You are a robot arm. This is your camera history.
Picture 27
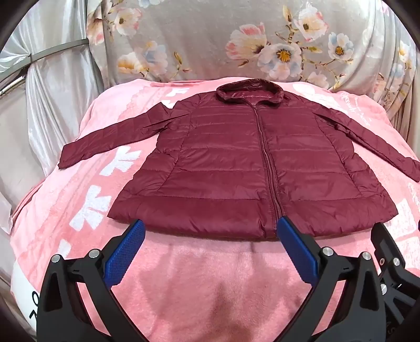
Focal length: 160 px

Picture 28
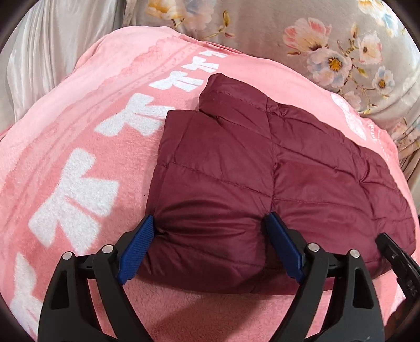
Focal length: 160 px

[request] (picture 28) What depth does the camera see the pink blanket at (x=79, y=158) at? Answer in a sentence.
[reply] From where the picture was taken, the pink blanket at (x=79, y=158) is about 5.4 inches away.
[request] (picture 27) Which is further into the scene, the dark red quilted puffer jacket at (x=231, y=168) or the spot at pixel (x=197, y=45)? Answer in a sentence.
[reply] Comparing how far the dark red quilted puffer jacket at (x=231, y=168) and the spot at pixel (x=197, y=45) are from the camera, the farther is the spot at pixel (x=197, y=45).
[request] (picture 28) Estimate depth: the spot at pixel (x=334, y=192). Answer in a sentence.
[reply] The spot at pixel (x=334, y=192) appears at a camera distance of 5.1 inches.
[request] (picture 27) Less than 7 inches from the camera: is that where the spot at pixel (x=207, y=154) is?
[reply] No
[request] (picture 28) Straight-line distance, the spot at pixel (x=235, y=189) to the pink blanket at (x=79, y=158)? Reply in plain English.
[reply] Straight-line distance, the spot at pixel (x=235, y=189) to the pink blanket at (x=79, y=158): 6.7 inches.
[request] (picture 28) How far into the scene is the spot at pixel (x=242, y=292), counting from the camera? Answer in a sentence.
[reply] The spot at pixel (x=242, y=292) lies at roughly 3.4 inches from the camera.
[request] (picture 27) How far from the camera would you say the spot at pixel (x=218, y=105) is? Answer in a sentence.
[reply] Looking through the camera, the spot at pixel (x=218, y=105) is about 19.1 inches away.
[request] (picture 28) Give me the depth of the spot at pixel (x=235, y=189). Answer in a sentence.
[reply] From where the picture was taken, the spot at pixel (x=235, y=189) is about 4.5 inches away.
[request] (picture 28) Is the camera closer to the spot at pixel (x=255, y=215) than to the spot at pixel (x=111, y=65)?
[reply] Yes
